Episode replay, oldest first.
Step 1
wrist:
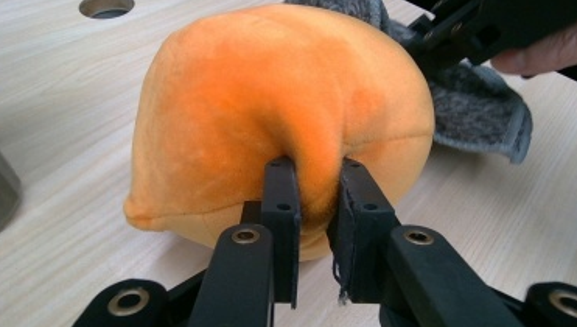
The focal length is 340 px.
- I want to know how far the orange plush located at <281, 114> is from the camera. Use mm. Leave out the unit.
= 87
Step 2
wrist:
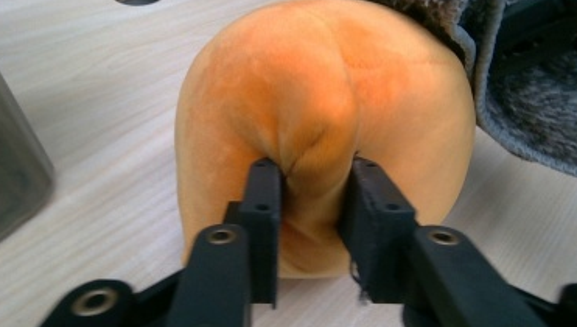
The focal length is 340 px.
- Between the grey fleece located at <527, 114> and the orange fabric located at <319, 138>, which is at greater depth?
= grey fleece
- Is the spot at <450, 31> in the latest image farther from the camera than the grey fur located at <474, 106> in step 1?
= no
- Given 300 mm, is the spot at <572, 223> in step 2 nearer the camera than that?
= yes
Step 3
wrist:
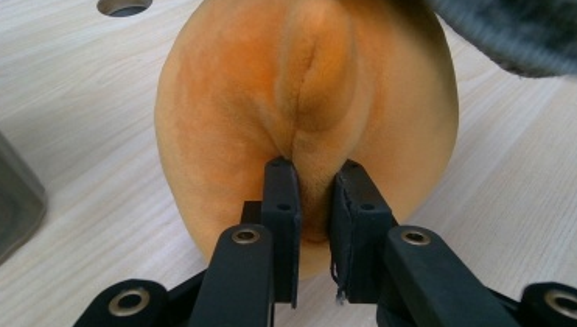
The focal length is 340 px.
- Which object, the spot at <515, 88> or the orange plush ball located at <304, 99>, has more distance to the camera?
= spot at <515, 88>
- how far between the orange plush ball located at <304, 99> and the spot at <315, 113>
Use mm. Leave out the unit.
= 5
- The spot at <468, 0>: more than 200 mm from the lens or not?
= no
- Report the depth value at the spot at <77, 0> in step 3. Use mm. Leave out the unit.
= 308
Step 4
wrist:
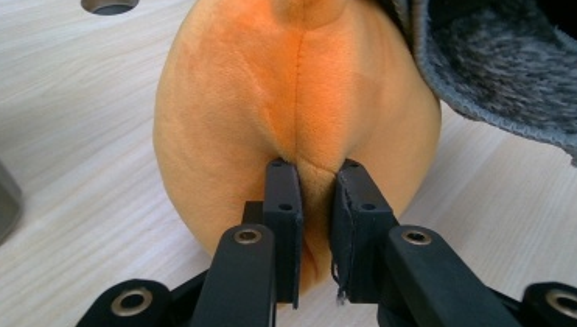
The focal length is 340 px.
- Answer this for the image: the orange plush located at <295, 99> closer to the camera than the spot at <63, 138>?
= yes
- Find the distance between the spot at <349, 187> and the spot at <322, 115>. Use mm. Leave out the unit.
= 19
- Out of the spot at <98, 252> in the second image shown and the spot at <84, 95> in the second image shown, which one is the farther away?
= spot at <84, 95> in the second image shown
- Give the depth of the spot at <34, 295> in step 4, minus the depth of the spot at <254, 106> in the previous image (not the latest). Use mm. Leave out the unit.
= 68
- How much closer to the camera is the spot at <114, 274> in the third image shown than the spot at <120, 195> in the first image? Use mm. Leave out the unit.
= 31
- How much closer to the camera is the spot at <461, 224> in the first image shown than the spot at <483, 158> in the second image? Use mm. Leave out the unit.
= 36
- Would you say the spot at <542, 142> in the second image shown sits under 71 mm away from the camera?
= no
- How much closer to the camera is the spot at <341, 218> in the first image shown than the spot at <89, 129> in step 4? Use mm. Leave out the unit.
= 131
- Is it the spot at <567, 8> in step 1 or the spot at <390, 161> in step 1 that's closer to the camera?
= spot at <390, 161> in step 1
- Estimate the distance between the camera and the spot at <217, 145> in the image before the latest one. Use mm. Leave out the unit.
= 95
